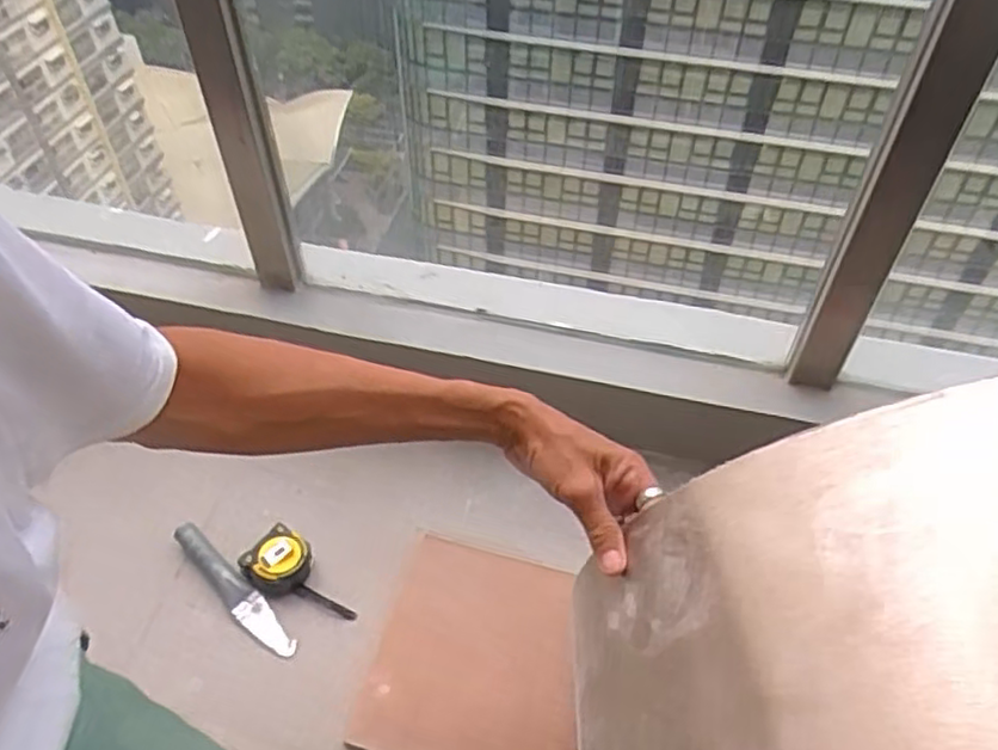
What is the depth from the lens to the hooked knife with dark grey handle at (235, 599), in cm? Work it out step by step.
Opposite edges: (174, 531), (294, 655)
Physical size parallel to the image plane ≈ 19.6 cm
Size in the image = √((294 − 174)² + (655 − 531)²) = 173 px
Focal length ≈ 770 px
Depth = focal length × physical size / size in the image = 770 × 19.6 / 173 = 87.2 cm
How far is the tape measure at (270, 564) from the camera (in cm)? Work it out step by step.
Opposite edges: (253, 587), (306, 540)
Physical size parallel to the image plane ≈ 8.1 cm
Size in the image = √((306 − 253)² + (587 − 540)²) = 71 px
Depth = focal length × physical size / size in the image = 770 × 8.1 / 71 = 87.8 cm
